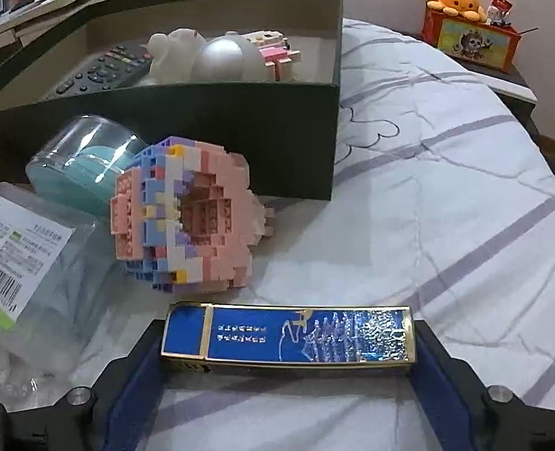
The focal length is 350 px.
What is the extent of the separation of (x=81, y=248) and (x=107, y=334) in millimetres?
34

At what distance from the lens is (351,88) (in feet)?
0.698

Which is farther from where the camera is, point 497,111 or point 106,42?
point 106,42

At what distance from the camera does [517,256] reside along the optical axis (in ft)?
0.411

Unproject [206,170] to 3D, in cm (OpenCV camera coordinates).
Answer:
(-2.3, -1.8, 11.1)

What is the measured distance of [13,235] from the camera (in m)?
0.111

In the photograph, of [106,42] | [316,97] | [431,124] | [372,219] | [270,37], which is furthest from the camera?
[106,42]

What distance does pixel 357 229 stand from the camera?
14.0 cm

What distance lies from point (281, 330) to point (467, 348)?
0.067 m

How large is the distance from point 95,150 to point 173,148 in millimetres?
39

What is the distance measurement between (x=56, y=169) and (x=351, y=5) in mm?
1353

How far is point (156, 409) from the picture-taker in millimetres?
96

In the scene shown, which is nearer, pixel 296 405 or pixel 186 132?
pixel 296 405

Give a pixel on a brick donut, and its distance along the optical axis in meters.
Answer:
(186, 217), 0.110 meters

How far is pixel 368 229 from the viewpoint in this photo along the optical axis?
0.140 m

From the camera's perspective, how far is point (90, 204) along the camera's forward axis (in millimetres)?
113

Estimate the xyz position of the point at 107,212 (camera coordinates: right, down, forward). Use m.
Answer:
(-0.060, -0.005, 0.112)

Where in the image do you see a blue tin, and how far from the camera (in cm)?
(289, 336), 9.9 cm

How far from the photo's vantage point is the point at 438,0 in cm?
87.5
